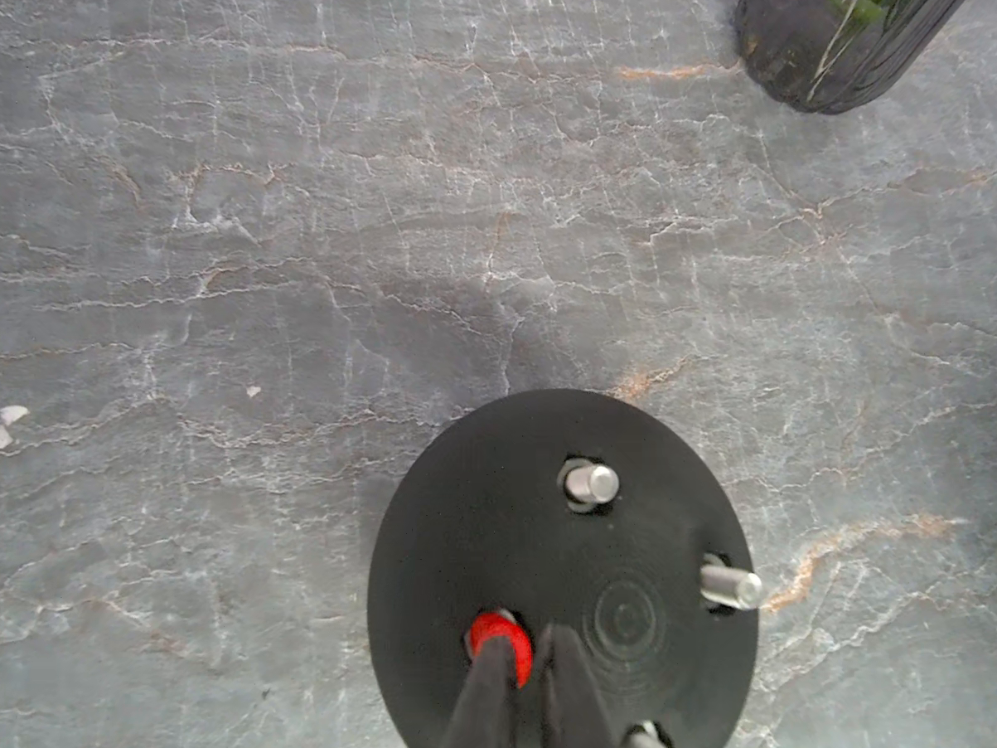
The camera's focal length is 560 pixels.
<question>depth of the black dome @ (618, 551)
Measure in cm.</question>
<answer>13.1 centimeters</answer>
<question>Q: lateral offset of the black dome @ (618, 551) from the end effector's fingertips. Measure in cm.</question>
<answer>2.4 centimeters right</answer>
